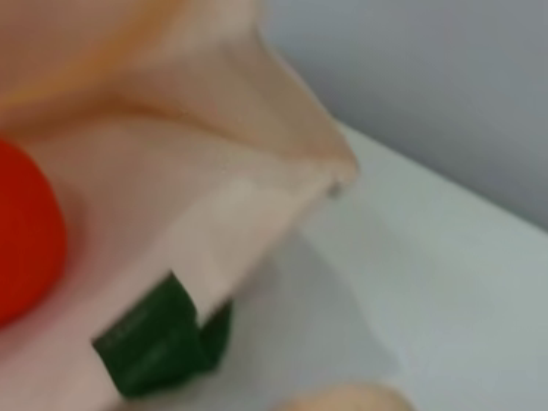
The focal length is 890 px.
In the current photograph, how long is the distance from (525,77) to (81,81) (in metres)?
0.190

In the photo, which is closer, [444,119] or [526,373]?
[526,373]

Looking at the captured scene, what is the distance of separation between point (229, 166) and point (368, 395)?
0.105 meters

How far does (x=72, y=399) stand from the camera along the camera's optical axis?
0.282 metres

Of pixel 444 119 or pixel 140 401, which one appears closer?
pixel 140 401

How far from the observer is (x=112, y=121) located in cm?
36.9

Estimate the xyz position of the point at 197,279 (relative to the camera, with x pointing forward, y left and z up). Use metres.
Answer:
(0.283, 0.024, -0.024)

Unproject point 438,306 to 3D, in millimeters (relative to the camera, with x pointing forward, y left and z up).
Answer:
(332, -61, -37)

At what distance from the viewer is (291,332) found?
323 millimetres

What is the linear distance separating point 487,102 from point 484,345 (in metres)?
0.136

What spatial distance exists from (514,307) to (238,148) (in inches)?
4.63

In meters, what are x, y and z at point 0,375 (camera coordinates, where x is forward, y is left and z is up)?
(0.296, 0.090, -0.056)

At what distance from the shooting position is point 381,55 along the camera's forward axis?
44.0cm

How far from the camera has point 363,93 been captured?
0.462 m

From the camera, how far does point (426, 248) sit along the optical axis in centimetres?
35.9

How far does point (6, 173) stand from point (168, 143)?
6.3 centimetres

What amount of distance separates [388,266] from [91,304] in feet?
0.384

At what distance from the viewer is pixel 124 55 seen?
347 millimetres

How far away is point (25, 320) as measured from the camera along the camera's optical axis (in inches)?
12.28

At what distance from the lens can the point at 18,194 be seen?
307 mm
